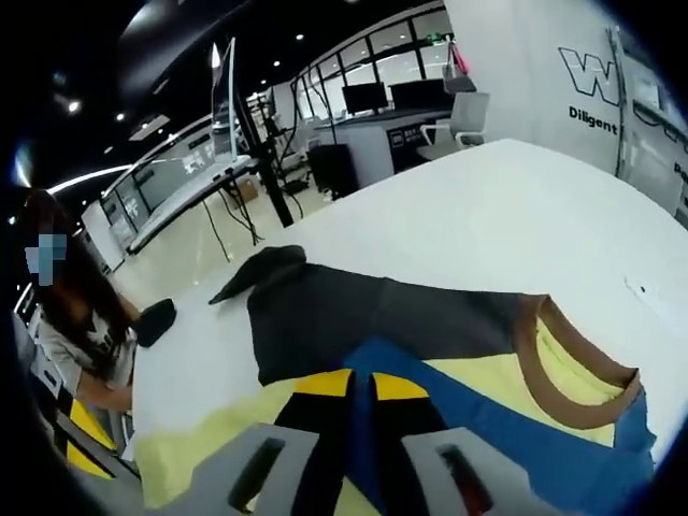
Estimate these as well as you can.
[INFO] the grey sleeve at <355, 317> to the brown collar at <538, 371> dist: 154 mm
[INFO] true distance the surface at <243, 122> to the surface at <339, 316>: 521 mm
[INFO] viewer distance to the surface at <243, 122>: 412 mm
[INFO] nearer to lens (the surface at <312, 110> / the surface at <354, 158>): the surface at <354, 158>
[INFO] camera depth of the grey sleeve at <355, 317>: 190 mm
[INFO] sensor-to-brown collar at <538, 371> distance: 109 mm
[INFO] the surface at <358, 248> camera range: 270 mm
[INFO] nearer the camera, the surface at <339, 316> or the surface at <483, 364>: the surface at <483, 364>
